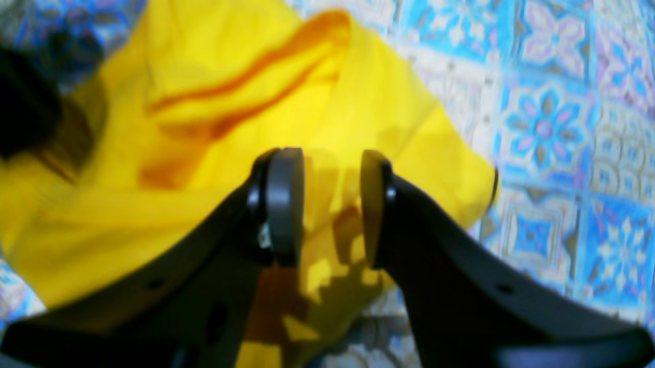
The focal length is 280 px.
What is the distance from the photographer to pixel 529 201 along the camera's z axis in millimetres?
209

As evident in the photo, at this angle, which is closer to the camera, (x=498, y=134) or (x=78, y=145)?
(x=78, y=145)

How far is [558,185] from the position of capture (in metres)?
0.215

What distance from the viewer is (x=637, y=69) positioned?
0.246m

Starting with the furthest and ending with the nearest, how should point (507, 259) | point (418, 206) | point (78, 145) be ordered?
1. point (507, 259)
2. point (78, 145)
3. point (418, 206)

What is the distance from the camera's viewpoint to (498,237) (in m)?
0.201

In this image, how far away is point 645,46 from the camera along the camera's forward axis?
252 mm

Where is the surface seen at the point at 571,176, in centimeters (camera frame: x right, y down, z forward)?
(19.1, -0.7, 21.8)

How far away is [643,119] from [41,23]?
46.5cm

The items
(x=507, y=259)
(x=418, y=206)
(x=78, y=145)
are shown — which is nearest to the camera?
(x=418, y=206)

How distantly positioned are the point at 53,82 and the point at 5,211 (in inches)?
3.34

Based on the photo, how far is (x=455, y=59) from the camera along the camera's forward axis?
217 mm

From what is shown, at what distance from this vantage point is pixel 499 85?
21.9cm

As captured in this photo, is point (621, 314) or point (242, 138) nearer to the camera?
point (242, 138)

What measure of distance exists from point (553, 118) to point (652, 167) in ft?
0.338

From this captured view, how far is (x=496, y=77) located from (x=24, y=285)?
1.119 ft

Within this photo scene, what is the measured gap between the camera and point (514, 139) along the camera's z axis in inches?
8.46

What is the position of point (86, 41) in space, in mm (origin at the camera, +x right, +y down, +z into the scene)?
(-157, -93, 179)

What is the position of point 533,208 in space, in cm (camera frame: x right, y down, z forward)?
(15.4, 1.8, 20.9)

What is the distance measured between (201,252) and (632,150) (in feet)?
1.095

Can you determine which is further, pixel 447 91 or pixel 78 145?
pixel 447 91

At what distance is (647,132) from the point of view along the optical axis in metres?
0.237
